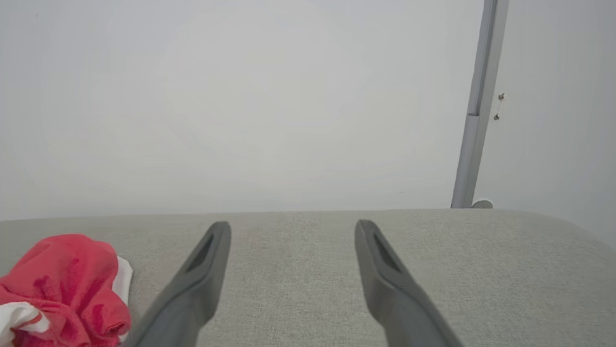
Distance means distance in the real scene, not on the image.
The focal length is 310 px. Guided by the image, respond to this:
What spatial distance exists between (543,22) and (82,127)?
0.872m

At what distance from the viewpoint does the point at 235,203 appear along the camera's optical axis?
2.090 ft

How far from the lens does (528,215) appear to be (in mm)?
465

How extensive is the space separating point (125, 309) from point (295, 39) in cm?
45.6

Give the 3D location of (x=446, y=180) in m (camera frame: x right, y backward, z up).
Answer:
(0.267, -0.620, -0.013)

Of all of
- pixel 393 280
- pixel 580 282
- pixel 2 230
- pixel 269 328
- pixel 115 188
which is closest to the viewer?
pixel 393 280

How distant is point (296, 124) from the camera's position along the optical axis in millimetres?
577

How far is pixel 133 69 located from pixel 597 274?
0.713 meters

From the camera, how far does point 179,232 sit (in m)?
0.430

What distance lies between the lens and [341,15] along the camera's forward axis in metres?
0.511

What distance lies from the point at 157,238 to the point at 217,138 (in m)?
0.233

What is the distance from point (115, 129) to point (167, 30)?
0.711ft

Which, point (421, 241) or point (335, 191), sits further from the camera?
point (335, 191)

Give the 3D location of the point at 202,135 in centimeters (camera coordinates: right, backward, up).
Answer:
(-20.3, -58.2, 7.3)

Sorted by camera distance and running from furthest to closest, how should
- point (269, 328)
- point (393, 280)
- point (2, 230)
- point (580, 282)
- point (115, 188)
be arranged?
point (115, 188)
point (2, 230)
point (580, 282)
point (269, 328)
point (393, 280)

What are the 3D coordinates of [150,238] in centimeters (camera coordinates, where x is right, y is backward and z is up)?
(-22.1, -41.9, -9.1)

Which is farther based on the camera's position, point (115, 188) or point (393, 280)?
point (115, 188)

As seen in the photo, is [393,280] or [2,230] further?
[2,230]

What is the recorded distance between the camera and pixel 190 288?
0.268 ft

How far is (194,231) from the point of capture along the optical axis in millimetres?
433

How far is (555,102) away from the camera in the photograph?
24.43 inches

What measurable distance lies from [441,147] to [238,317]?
476 millimetres

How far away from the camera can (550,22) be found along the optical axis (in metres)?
0.562
